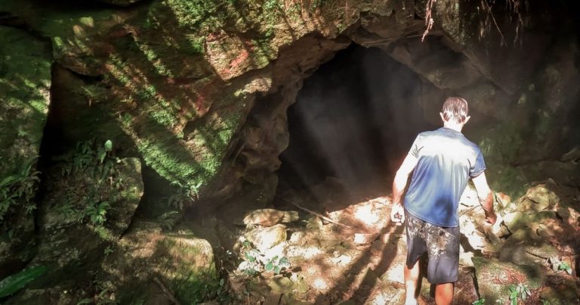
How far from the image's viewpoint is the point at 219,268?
13.2 feet

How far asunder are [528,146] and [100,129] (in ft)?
19.6

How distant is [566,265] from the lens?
3951mm

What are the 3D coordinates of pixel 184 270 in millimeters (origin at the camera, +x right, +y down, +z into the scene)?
(-1130, 1264, 3646)

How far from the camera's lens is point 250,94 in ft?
14.0

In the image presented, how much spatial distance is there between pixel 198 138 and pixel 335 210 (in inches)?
126

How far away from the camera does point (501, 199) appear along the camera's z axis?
5.29m

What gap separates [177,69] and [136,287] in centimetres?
224

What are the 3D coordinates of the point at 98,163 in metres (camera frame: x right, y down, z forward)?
(-1.95, 0.11, 3.46)

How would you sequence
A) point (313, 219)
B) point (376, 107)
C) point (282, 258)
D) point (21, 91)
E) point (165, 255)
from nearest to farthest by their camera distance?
point (21, 91) < point (165, 255) < point (282, 258) < point (313, 219) < point (376, 107)

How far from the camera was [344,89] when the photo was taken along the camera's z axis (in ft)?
28.8

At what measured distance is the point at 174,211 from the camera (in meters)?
3.99

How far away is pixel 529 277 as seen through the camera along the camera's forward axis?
3.92m

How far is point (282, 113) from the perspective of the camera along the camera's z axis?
5.65 meters

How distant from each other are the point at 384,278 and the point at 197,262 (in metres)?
2.29

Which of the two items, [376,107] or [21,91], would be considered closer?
[21,91]

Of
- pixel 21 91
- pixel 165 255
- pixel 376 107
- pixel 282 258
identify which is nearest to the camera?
pixel 21 91

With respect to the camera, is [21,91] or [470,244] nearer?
[21,91]

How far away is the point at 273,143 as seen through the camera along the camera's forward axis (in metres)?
5.57

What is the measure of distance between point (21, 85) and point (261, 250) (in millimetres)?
3187

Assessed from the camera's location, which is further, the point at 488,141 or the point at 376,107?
the point at 376,107

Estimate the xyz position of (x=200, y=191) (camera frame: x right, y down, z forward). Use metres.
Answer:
(-1.15, 0.50, 4.37)

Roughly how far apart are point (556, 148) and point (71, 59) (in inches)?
251
